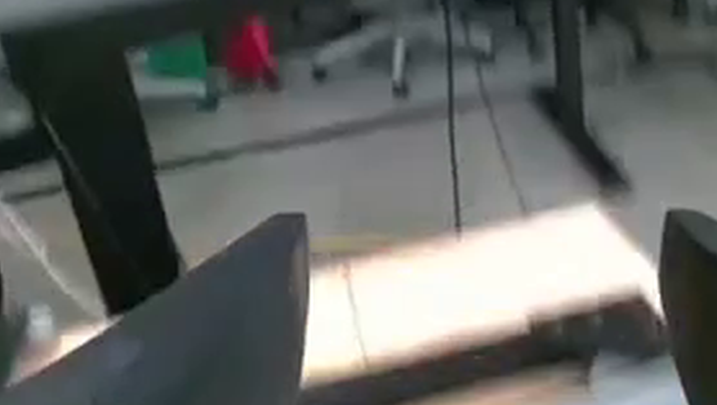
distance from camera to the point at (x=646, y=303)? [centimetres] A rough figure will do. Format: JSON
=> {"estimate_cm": 41}
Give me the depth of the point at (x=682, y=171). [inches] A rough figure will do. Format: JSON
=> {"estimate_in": 86}
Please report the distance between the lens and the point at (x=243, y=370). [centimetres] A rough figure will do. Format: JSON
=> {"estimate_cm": 8}
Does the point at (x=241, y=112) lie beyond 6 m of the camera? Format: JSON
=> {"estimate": false}
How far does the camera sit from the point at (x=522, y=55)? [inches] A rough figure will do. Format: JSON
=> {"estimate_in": 120}
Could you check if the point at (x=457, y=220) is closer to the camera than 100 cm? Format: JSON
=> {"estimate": false}
